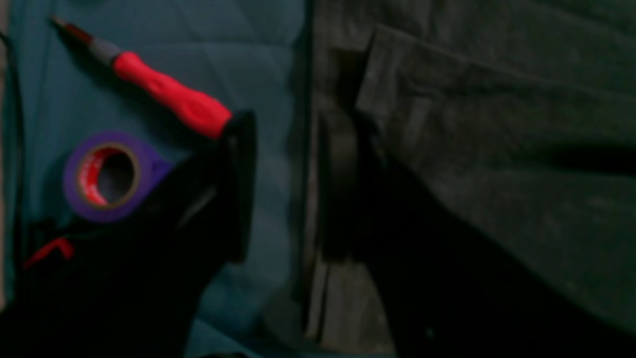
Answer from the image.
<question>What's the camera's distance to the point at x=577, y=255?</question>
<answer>18.1 cm</answer>
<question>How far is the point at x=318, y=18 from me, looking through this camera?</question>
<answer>20.3 cm</answer>
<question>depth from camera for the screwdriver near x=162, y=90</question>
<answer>19.3 cm</answer>
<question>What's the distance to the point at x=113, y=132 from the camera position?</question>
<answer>19.1 cm</answer>
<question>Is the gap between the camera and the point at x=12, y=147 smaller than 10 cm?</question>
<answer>No</answer>
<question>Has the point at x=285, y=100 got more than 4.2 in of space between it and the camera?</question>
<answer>Yes</answer>
